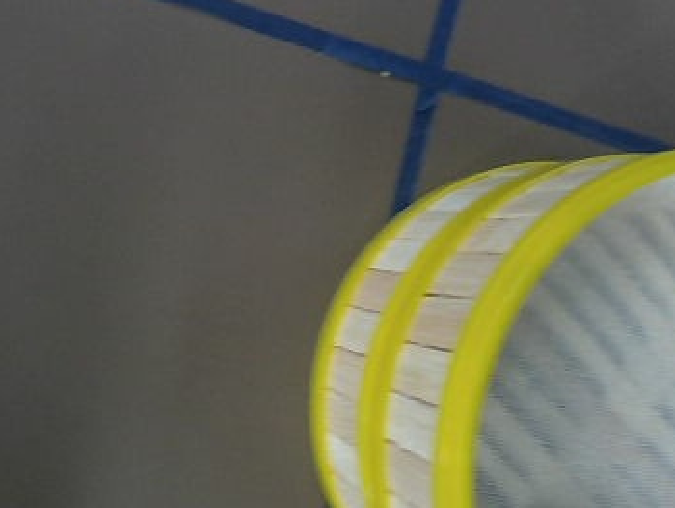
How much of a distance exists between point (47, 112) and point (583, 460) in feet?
0.804

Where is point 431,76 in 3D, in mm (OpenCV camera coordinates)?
(42, -80, 406)

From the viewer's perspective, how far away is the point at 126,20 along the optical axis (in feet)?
1.172

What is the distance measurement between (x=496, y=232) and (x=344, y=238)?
0.338 ft

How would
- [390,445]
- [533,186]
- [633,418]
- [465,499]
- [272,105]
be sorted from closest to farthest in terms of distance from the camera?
[465,499] → [390,445] → [533,186] → [633,418] → [272,105]

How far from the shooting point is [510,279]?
0.915 ft

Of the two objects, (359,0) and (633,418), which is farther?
(359,0)

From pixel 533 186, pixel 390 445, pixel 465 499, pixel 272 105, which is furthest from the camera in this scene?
pixel 272 105

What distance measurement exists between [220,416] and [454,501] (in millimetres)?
133

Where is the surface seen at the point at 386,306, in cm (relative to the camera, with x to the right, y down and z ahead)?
(1.8, 1.9, 33.0)

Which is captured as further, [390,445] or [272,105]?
[272,105]

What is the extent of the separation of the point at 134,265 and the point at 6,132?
72 millimetres

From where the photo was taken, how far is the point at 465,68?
0.412 m

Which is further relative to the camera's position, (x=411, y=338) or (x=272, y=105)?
(x=272, y=105)

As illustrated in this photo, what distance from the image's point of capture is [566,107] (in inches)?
17.02

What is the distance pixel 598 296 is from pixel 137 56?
0.203m

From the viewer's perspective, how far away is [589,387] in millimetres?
337

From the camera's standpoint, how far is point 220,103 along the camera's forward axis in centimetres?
37.2

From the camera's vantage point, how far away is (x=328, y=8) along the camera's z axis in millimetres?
388

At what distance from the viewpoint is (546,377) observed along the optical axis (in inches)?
12.96

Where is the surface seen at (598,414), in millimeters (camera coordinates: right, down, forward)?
(97, 60, 339)

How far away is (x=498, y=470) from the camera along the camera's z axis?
1.057ft

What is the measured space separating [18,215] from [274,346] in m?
0.119
